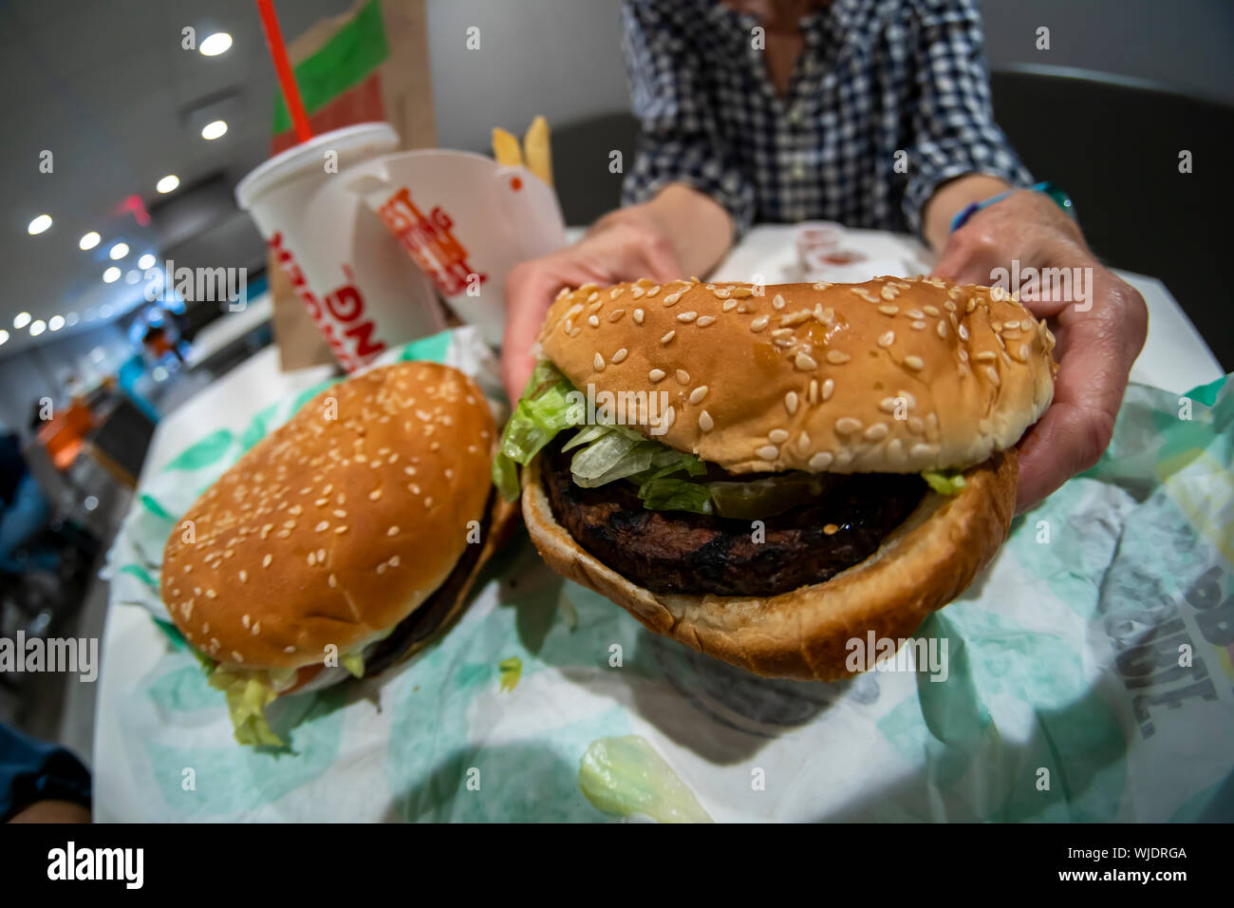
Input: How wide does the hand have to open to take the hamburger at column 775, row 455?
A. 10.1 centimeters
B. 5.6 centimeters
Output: A
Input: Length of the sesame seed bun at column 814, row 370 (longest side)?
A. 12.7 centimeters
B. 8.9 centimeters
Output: A
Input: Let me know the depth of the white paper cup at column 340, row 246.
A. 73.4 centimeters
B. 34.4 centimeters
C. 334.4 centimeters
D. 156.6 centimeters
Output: B
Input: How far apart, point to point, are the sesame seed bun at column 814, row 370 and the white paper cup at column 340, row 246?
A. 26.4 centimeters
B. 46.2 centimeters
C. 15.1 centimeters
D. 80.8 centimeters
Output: A
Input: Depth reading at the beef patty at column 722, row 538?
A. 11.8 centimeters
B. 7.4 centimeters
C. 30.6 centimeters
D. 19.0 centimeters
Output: D
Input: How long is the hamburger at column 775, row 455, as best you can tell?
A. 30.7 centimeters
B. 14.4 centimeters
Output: B
